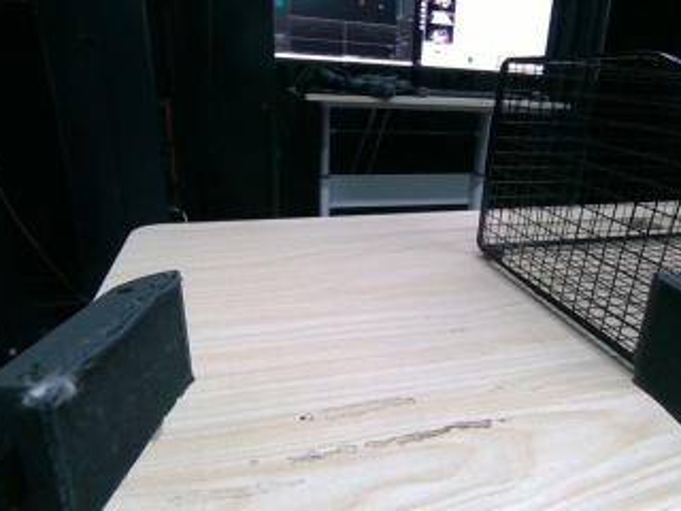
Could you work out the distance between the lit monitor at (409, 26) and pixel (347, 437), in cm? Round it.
186 cm
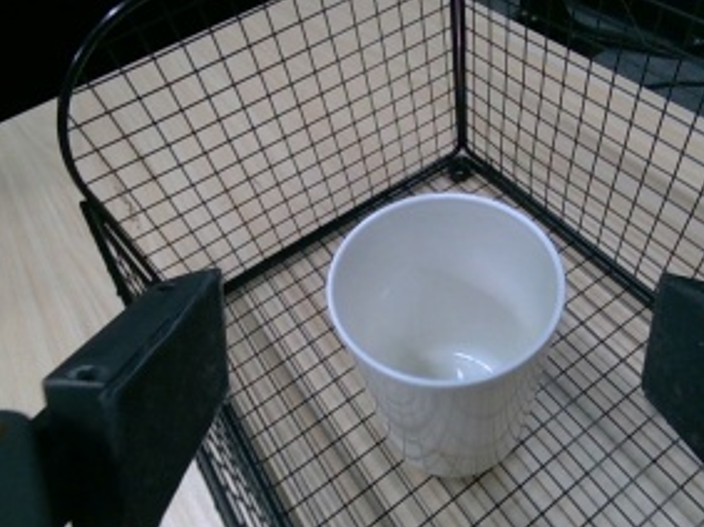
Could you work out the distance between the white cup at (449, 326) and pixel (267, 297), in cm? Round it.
11 cm
